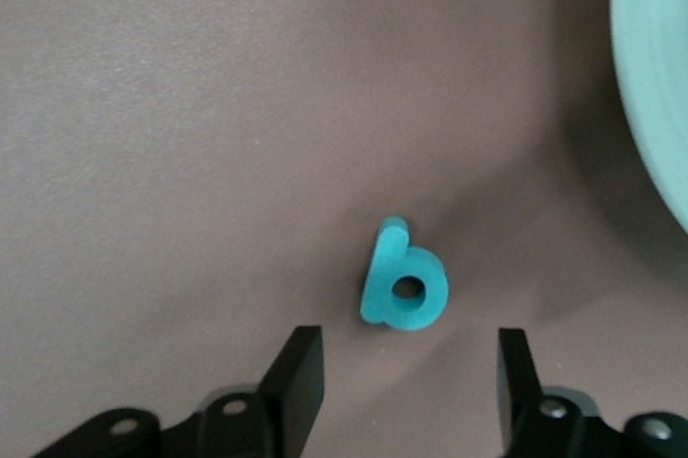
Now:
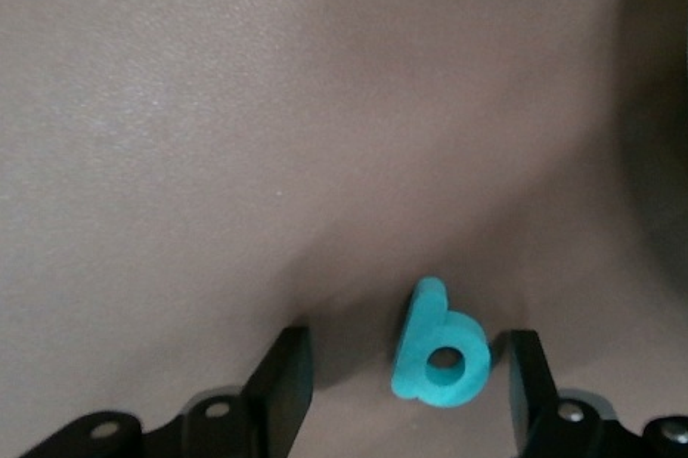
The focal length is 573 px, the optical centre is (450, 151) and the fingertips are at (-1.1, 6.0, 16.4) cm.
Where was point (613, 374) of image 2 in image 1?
[568, 319]
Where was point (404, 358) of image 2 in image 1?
[371, 287]
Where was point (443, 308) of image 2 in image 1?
[405, 242]
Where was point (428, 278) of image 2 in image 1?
[392, 217]
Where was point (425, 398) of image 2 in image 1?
[391, 322]
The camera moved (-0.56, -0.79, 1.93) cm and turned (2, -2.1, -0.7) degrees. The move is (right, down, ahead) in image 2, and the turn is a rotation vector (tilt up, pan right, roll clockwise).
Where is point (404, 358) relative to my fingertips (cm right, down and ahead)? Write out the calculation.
Same point in image 1: (371, 287)
Lens distortion: small
With the camera's turn undone = (371, 287) rotated by (-2, 2.1, 0.7) degrees = (390, 307)
Shift in y = 307 - 358 = -51 px
Pixels from centre = 307 - 151 = 156 px
Depth = (focal length · move down - pixels from centre · move ahead) / shift = (573 · (-0.79) - 156 · 1.93) / (-51) = (-452.67 - 301.08) / (-51) = -753.75 / (-51) = 14.8 cm
Right of the camera = (x - centre x) · depth / focal length = (404 - 450) · 14.8 / 573 = -1.2 cm
Down from the camera = (y - centre y) · depth / focal length = (358 - 151) · 14.8 / 573 = 5.3 cm
From the fingertips = (right, down, depth) - fingertips = (-1.2, 5.3, 14.8) - (-1.1, 6.0, 16.4) = (-0.1, -0.7, -1.6) cm
Would the fingertips close on that exact spot? yes
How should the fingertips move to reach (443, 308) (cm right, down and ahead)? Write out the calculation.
Same point in image 1: (405, 242)
Lens distortion: small
With the camera's turn undone = (405, 242) rotated by (-2, 2.1, 0.7) degrees = (425, 262)
Shift in y = 262 - 308 = -46 px
Pixels from centre = 262 - 151 = 111 px
Depth = (focal length · move down - pixels from centre · move ahead) / shift = (573 · (-0.79) - 111 · 1.93) / (-46) = (-452.67 - 214.23) / (-46) = -666.9 / (-46) = 14.5 cm
Right of the camera = (x - centre x) · depth / focal length = (443 - 450) · 14.5 / 573 = -0.2 cm
Down from the camera = (y - centre y) · depth / focal length = (308 - 151) · 14.5 / 573 = 4.0 cm
From the fingertips = (right, down, depth) - fingertips = (-0.2, 4.0, 14.5) - (-1.1, 6.0, 16.4) = (0.9, -2.0, -1.9) cm
Would the fingertips close on that exact spot? no
